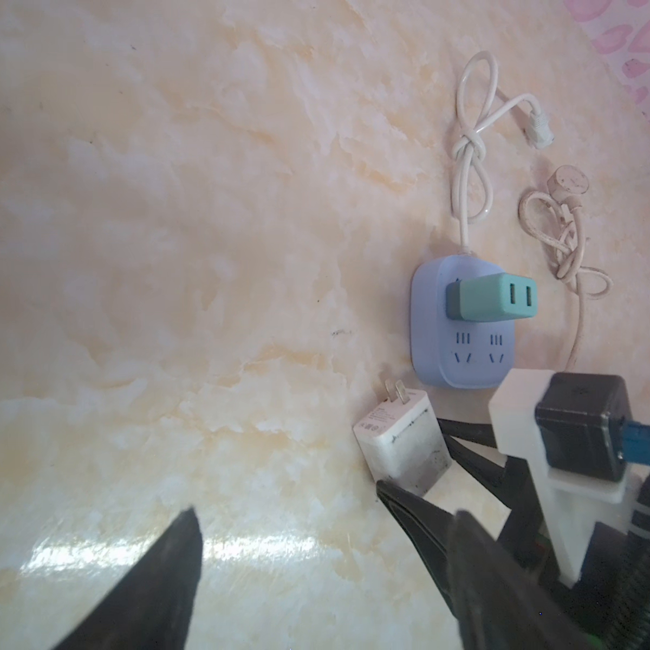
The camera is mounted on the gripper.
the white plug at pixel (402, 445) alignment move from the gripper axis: right by 5 cm, down by 9 cm
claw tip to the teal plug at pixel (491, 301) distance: 19 cm
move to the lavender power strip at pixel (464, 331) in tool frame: right by 11 cm, down by 4 cm, forward by 18 cm
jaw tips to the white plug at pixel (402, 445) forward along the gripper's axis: 12 cm
